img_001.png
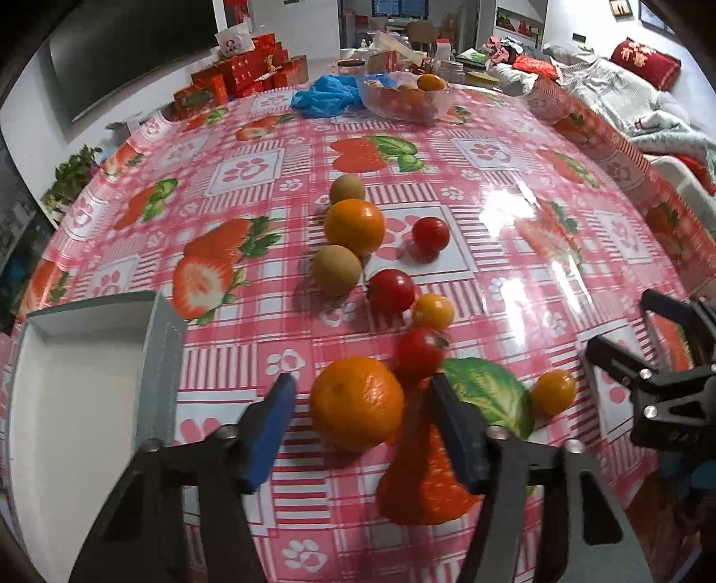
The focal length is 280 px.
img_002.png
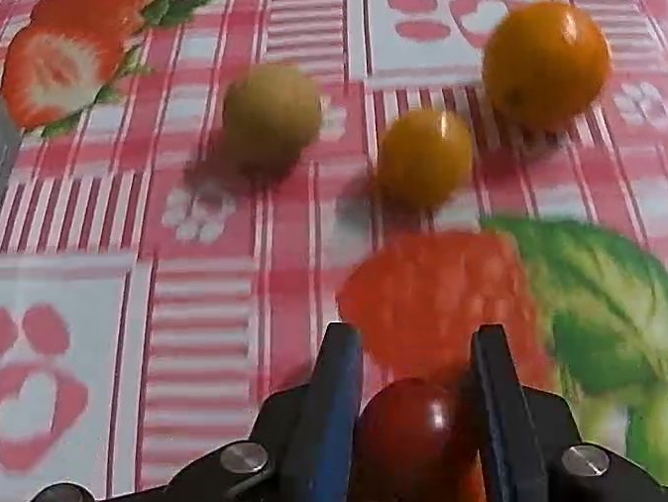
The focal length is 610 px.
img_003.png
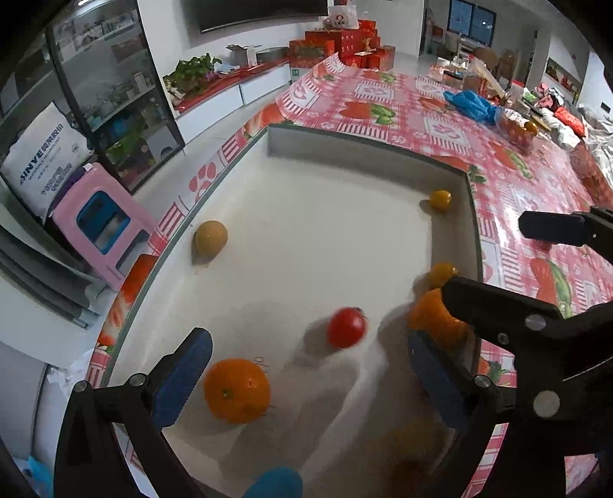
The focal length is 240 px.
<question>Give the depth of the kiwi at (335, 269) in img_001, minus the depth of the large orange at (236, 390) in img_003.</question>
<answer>37 millimeters</answer>
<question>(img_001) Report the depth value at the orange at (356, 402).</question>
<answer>92 millimeters</answer>
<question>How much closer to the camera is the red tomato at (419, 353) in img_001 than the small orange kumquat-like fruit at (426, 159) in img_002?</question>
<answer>27 millimeters</answer>
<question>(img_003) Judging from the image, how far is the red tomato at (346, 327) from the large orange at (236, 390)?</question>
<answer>68 millimeters</answer>
